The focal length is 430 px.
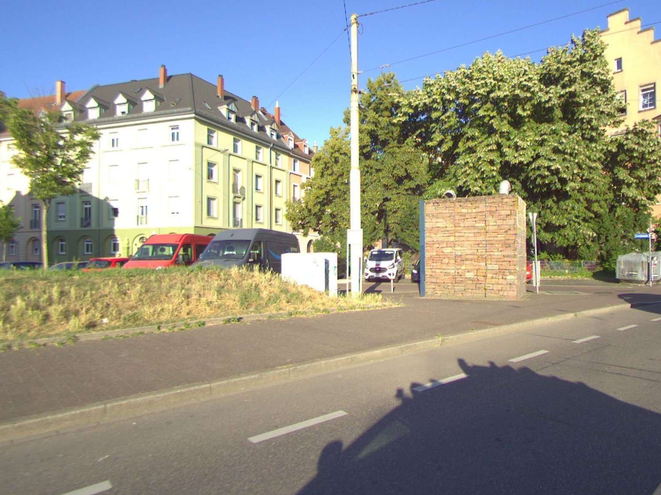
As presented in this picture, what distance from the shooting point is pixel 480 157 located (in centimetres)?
2633

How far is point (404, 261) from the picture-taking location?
29485 millimetres

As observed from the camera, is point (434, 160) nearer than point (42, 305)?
No

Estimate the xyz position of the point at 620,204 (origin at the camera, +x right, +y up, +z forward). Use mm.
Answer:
(18211, 2617, 25753)

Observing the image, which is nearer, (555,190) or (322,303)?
(322,303)

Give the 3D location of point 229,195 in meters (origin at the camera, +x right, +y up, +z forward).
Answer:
(-10.05, 5.03, 43.58)

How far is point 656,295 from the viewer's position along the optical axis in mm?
14207

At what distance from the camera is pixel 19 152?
1229 centimetres

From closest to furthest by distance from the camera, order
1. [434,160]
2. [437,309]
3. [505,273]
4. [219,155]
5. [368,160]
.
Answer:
1. [437,309]
2. [505,273]
3. [368,160]
4. [434,160]
5. [219,155]

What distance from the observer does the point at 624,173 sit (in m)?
24.0

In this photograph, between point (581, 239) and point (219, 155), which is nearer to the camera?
point (581, 239)

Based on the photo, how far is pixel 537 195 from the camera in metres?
26.1

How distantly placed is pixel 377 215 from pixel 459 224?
20.4 metres

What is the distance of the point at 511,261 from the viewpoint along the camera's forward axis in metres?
14.2

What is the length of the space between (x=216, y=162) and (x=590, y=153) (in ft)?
104

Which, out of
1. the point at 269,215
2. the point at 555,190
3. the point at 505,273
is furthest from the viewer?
the point at 269,215

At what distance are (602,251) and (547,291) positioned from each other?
1283cm

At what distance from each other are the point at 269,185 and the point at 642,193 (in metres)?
35.7

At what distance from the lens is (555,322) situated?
29.2ft

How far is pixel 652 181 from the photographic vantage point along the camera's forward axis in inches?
1006

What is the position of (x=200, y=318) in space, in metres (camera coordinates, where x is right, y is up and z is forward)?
(-2.43, -1.29, 8.15)

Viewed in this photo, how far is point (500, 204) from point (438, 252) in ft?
8.97

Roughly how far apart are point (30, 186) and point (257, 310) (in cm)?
867
